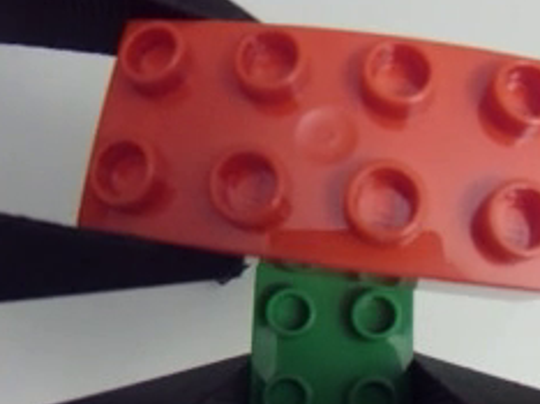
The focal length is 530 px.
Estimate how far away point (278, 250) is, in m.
0.06
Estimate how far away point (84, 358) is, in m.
0.24
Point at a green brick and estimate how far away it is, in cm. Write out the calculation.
Location: (338, 340)
Edges: (252, 346), (411, 356)
Size in the image = sqrt((411 - 252)^2 + (356 - 346)^2) = 159 px
True size ≈ 3.0 cm
Depth = focal length * true size / size in the image = 530 * 3.0 / 159 = 10.0 cm
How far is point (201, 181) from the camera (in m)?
0.06
